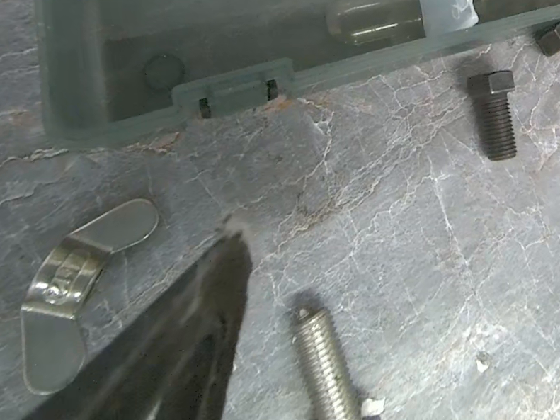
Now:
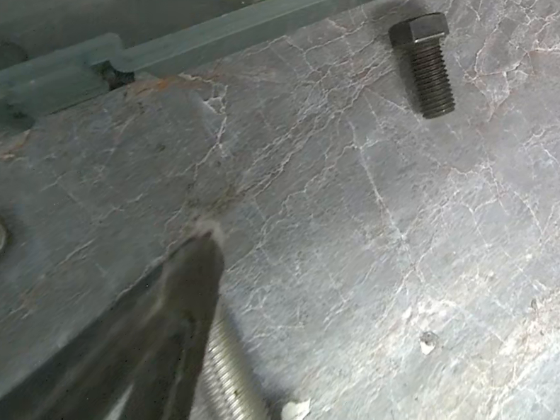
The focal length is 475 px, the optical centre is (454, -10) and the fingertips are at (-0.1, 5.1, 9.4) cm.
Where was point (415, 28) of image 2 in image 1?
[492, 82]
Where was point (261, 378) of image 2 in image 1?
[349, 373]
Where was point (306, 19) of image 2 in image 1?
[408, 63]
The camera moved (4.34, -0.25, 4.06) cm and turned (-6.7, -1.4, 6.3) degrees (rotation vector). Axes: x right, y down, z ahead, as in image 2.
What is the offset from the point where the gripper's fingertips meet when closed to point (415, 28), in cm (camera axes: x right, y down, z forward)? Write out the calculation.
Same point in image 1: (492, 82)
Lens distortion: small
With the camera's turn undone = (492, 82) rotated by (6.7, 1.4, -6.3) degrees = (510, 20)
Shift in x = 510 − 415 = 95 px
Pixels from centre = 510 − 454 = 56 px
Depth = (focal length × move right − pixels from centre × move ahead) ÷ shift = (475 × 4.34 − 56 × 4.06) ÷ 95 = (2061.5 − 227.36) ÷ 95 = 1834.14 ÷ 95 = 19.3 cm
Right of the camera = (x − centre x) × depth ÷ focal length = (415 − 454) × 19.3 ÷ 475 = -1.6 cm
Down from the camera = (y − centre y) × depth ÷ focal length = (28 − (-10)) × 19.3 ÷ 475 = 1.5 cm
From the fingertips = (right, down, depth) − fingertips = (-1.6, 1.5, 19.3) − (-0.1, 5.1, 9.4) = (-1.5, -3.6, 9.9) cm
Is that point where the fingertips would close? no
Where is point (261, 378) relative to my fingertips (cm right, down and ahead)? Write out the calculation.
Same point in image 1: (349, 373)
Lens distortion: small
With the camera's turn undone = (349, 373) rotated by (6.7, 1.4, -6.3) degrees = (405, 295)
Shift in x = 405 − 261 = 144 px
Pixels from centre = 405 − 454 = -49 px
Depth = (focal length × move right − pixels from centre × move ahead) ÷ shift = (475 × 4.34 − (-49) × 4.06) ÷ 144 = (2061.5 − (-198.94)) ÷ 144 = 2260.44 ÷ 144 = 15.7 cm
Right of the camera ≈ -6.4 cm
Down from the camera ≈ 12.0 cm
From the fingertips = (right, down, depth) − fingertips = (-6.4, 12.0, 15.7) − (-0.1, 5.1, 9.4) = (-6.3, 6.9, 6.3) cm
Is that point where the fingertips would close? no
